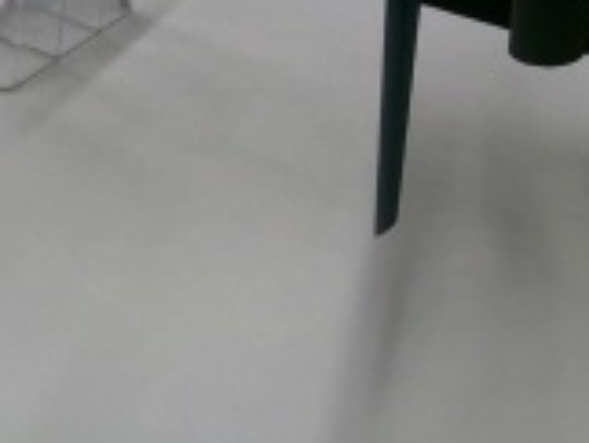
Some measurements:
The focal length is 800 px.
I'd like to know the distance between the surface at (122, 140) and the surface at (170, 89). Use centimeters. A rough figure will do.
5 centimeters
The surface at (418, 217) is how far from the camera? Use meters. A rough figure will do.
0.34 meters
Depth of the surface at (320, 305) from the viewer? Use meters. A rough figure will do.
0.28 meters
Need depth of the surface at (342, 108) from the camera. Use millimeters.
400 millimeters
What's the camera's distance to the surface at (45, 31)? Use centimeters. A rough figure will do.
35 centimeters
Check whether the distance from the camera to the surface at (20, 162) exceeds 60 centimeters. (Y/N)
N
